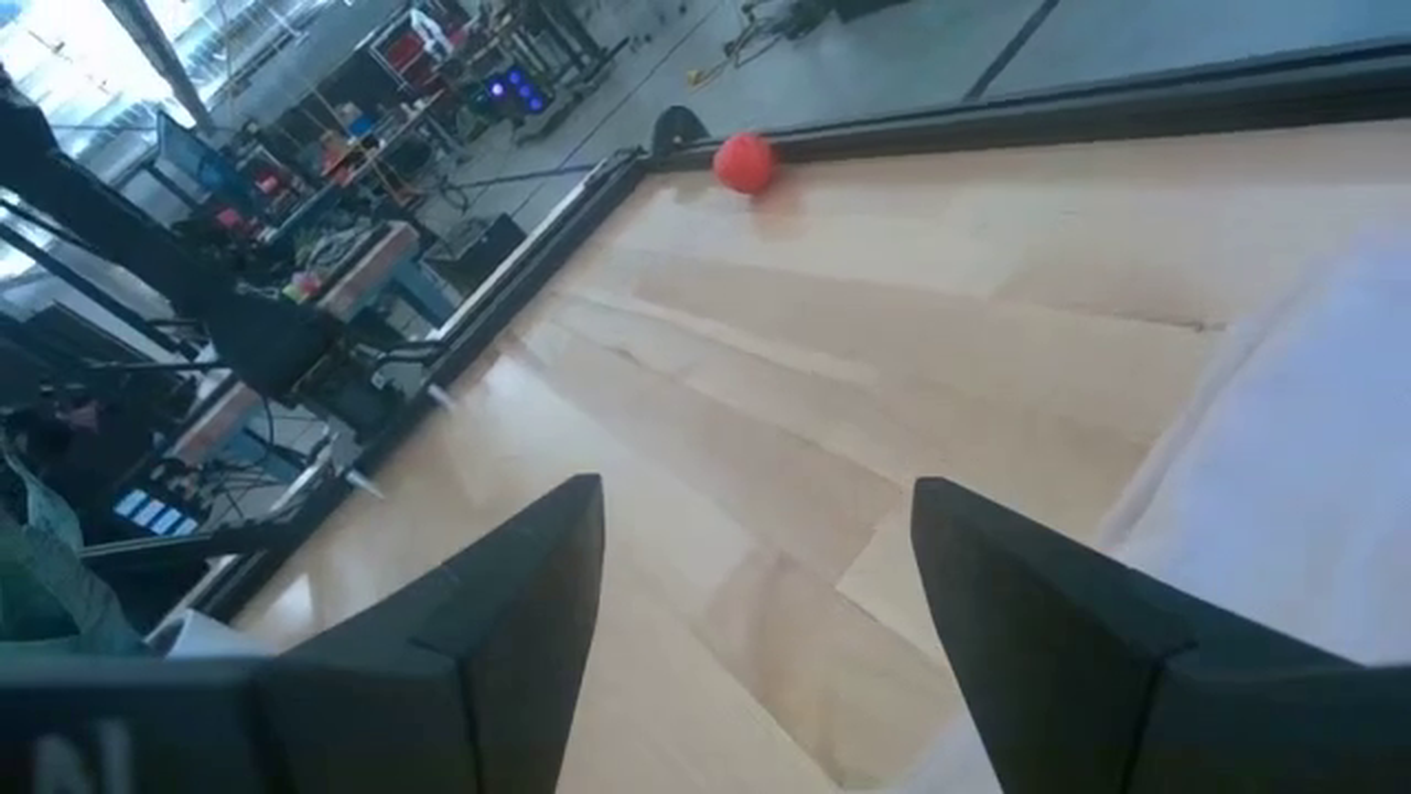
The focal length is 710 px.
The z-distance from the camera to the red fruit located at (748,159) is 518 millimetres.
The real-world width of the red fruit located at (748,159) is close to 44 millimetres.
